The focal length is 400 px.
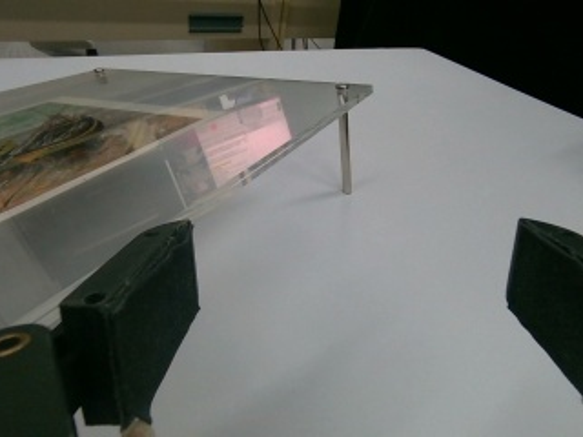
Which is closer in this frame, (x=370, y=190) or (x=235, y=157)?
(x=235, y=157)

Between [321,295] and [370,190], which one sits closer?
[321,295]

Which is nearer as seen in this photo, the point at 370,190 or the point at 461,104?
the point at 370,190

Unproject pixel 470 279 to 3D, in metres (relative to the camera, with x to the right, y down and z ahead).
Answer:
(0.099, 0.033, 0.211)

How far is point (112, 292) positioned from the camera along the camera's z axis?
0.216 ft

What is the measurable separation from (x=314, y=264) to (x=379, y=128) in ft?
0.65

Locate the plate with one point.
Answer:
(152, 101)

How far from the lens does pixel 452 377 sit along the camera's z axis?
0.529 feet

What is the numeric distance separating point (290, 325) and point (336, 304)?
0.083 feet

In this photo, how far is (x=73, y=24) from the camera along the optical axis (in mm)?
1165

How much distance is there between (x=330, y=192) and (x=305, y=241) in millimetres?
55

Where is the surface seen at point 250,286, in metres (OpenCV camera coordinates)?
(-0.019, 0.032, 0.187)

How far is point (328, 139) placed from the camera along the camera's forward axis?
32.4 cm

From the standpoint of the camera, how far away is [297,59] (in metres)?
0.49

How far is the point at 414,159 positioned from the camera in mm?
316

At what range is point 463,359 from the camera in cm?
16.9

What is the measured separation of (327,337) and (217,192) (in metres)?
0.08

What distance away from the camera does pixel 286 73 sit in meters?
0.43
